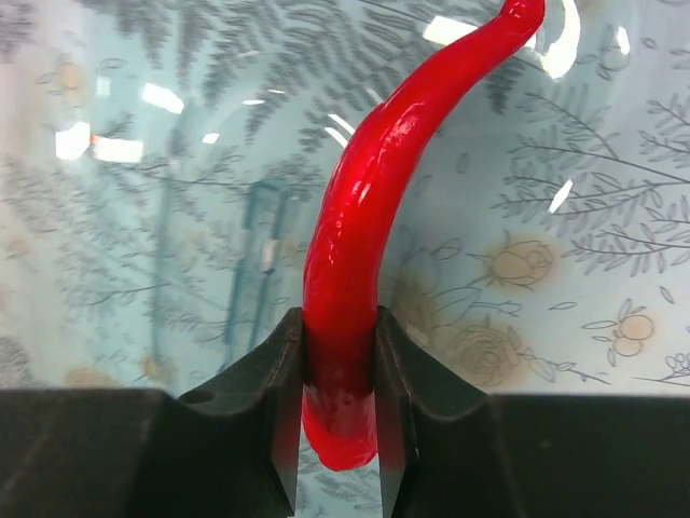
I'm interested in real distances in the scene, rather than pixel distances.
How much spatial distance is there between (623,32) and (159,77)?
0.488 ft

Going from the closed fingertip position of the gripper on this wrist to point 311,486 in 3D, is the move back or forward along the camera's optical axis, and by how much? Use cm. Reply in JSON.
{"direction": "forward", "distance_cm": 6.0}

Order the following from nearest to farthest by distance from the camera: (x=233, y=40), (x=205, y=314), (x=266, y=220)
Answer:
1. (x=233, y=40)
2. (x=266, y=220)
3. (x=205, y=314)

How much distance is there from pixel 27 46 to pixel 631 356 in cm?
25.1

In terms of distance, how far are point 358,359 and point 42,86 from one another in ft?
0.54

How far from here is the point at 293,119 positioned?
145 millimetres

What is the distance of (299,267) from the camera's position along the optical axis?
16.6cm

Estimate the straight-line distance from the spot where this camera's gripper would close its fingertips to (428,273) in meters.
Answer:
0.04

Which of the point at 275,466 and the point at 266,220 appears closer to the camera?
the point at 275,466

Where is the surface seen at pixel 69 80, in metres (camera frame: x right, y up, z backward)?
(-0.108, 0.071, -0.163)

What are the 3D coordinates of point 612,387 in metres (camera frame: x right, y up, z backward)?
(0.096, -0.044, -0.150)

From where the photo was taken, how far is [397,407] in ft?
0.23

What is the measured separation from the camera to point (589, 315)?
0.469 feet

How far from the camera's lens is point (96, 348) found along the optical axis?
0.705 ft

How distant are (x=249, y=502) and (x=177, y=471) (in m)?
0.03

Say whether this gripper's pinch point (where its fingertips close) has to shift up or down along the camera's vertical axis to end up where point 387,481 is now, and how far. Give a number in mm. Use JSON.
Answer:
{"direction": "down", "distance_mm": 24}

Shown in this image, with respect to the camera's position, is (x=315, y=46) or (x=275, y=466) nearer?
(x=275, y=466)

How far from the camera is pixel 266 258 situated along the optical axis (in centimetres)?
16.8

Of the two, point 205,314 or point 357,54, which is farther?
point 205,314

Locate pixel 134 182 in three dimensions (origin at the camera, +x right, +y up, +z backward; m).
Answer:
(-0.086, 0.033, -0.172)

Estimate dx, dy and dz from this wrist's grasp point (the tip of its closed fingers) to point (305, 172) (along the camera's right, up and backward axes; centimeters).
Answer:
(-1.3, 5.2, -0.2)

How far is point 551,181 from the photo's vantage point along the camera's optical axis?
13.1cm

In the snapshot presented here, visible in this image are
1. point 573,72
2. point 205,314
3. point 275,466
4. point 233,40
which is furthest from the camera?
point 205,314

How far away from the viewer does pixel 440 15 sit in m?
0.12

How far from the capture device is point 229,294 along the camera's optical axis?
18.0cm

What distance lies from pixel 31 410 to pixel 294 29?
0.439 feet

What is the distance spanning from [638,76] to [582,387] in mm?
104
